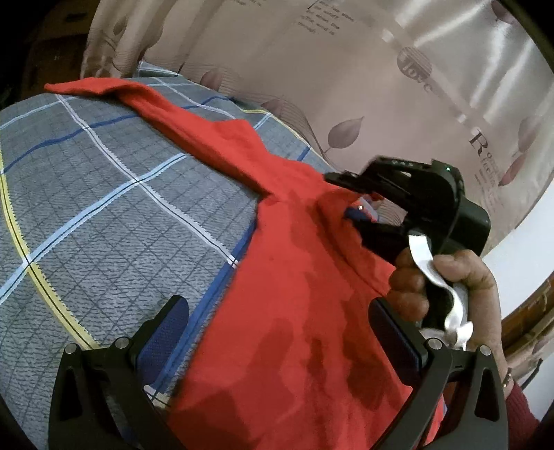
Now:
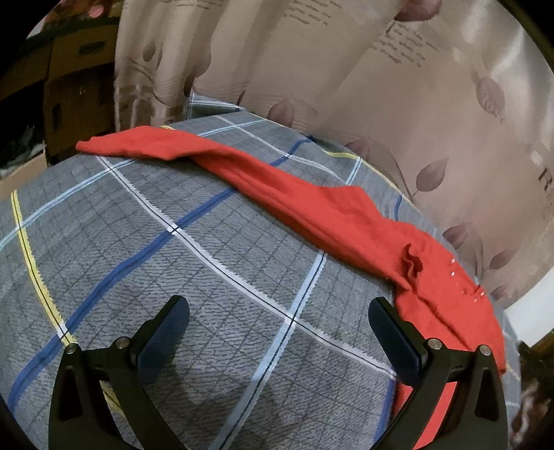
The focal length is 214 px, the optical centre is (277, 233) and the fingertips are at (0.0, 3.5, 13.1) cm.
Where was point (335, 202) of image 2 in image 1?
[221, 132]
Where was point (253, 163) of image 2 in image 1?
[154, 94]
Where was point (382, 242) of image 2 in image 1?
[259, 164]
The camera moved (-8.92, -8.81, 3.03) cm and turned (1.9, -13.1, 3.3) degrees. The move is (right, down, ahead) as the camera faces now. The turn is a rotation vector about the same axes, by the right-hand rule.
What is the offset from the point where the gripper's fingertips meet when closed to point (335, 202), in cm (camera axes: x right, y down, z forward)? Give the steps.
Match in image 1: (221, 132)
Lens distortion: too large to triangulate
Depth ≈ 23.8 cm
Right of the camera ≈ 6.7 cm
Down from the camera ≈ -3.6 cm
From the fingertips = (right, down, depth) − fingertips = (6.7, -3.6, 23.8) − (0.0, 3.5, 13.1) = (6.7, -7.1, 10.7) cm
Would closing now pinch that exact spot? no
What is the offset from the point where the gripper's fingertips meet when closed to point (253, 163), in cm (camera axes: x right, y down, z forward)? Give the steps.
Match in image 1: (154, 94)
Lens distortion: too large to triangulate
Depth ≈ 18.9 cm
Right of the camera ≈ -2.2 cm
Down from the camera ≈ -6.5 cm
From the fingertips = (right, down, depth) − fingertips = (-2.2, -6.5, 18.9) − (0.0, 3.5, 13.1) = (-2.2, -10.0, 5.8) cm
Would closing now pinch that exact spot? no
